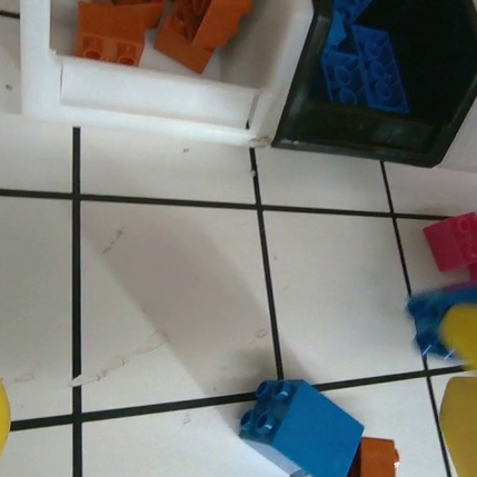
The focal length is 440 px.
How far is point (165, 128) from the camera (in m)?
0.208
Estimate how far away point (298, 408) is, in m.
0.189
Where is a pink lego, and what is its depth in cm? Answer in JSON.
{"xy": [459, 244], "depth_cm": 27.8}
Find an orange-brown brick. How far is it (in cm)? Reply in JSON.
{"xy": [111, 30], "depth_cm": 20.8}
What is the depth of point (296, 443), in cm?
18.4
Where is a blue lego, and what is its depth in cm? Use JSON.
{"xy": [301, 430], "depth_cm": 18.7}
